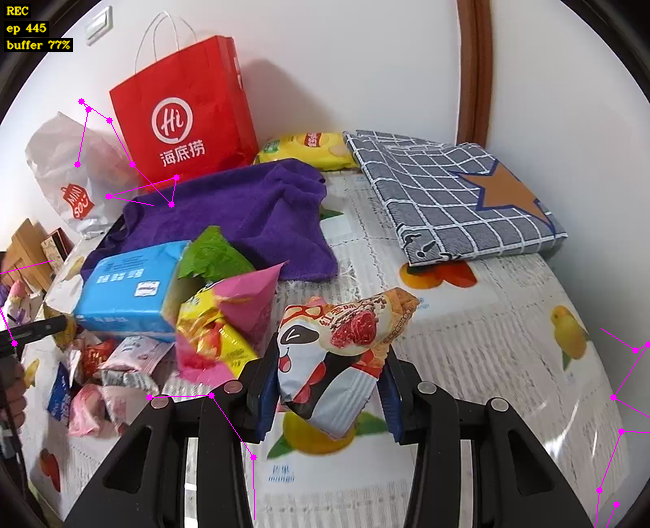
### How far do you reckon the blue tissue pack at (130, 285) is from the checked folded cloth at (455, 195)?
The distance of the blue tissue pack at (130, 285) from the checked folded cloth at (455, 195) is about 37.2 cm.

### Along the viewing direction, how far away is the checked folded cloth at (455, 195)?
The estimated depth of the checked folded cloth at (455, 195) from the camera is 28.4 cm.

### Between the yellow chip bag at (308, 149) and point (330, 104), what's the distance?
The distance separating the yellow chip bag at (308, 149) and point (330, 104) is roughly 13.1 cm.

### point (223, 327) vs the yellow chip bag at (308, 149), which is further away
Depth comparison of point (223, 327) and the yellow chip bag at (308, 149): the farther is the yellow chip bag at (308, 149).

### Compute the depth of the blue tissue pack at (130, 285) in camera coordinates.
The blue tissue pack at (130, 285) appears at a camera distance of 16.4 cm.

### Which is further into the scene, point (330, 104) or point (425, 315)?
Comparing how far point (330, 104) and point (425, 315) are from the camera, the farther is point (330, 104).

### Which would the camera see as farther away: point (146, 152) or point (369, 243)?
Of the pair point (146, 152) and point (369, 243), the one farther out is point (146, 152).

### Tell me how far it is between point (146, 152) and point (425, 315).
A string stretched from point (146, 152) to point (425, 315) would measure 49.6 cm.

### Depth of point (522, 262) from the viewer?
From the lens, point (522, 262) is about 21.9 cm away.

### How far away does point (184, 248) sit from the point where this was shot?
By my estimate, point (184, 248) is 19.6 cm from the camera.

